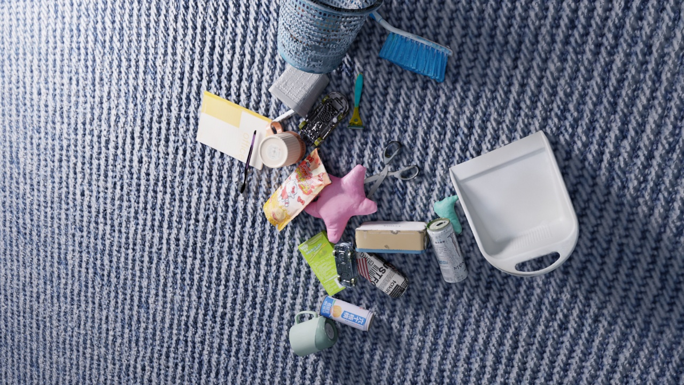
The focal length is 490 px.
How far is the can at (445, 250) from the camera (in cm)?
113.1
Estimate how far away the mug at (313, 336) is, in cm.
129.2
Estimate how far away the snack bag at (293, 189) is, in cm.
122.1
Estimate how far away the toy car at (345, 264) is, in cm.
121.5
